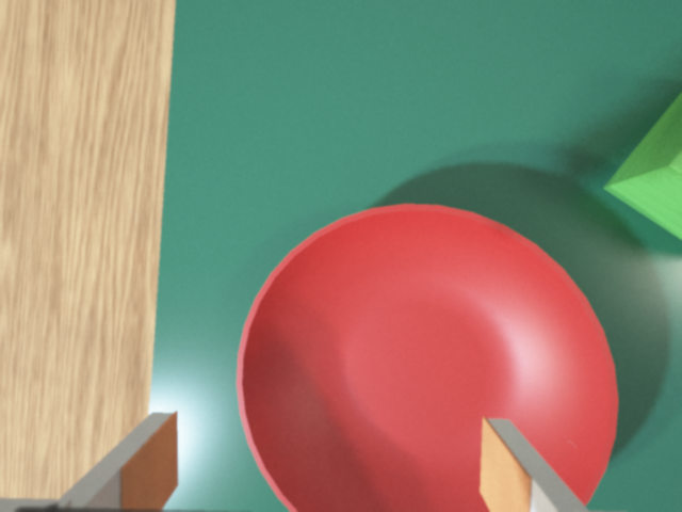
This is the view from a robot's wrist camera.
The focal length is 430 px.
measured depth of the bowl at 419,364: 9 in.
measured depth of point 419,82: 9 in.
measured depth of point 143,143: 11 in.
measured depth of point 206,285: 11 in.
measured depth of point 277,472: 9 in.
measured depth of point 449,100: 9 in.
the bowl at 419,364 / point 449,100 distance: 6 in.
